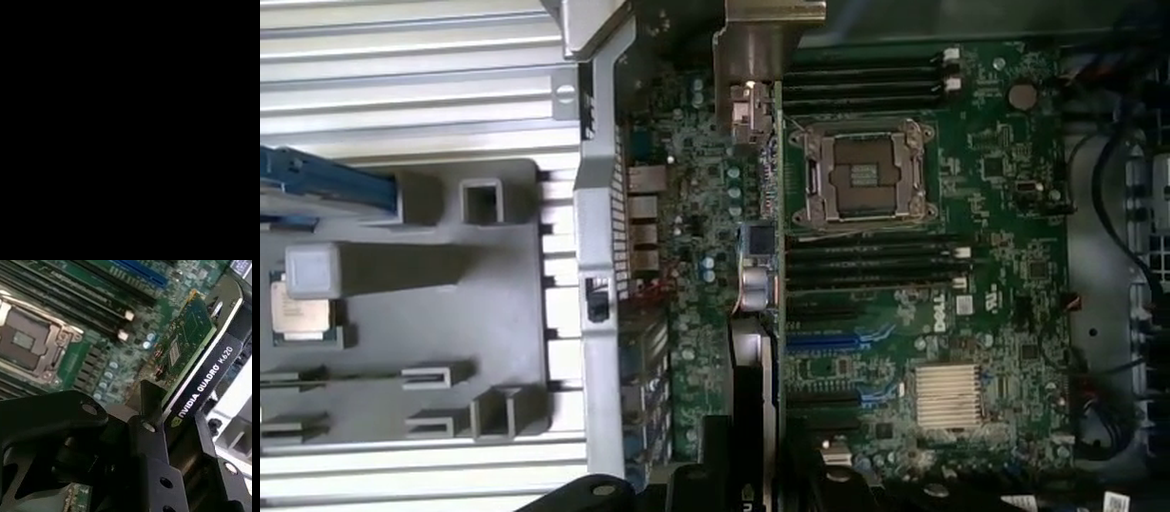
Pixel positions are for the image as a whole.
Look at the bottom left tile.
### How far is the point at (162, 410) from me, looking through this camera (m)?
about 0.133 m

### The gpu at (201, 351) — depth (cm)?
about 12.8 cm

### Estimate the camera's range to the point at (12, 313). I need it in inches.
about 15.0 in

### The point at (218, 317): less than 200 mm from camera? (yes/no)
yes

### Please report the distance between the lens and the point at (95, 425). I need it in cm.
about 10.2 cm

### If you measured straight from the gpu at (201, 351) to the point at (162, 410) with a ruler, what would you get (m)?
about 0.025 m

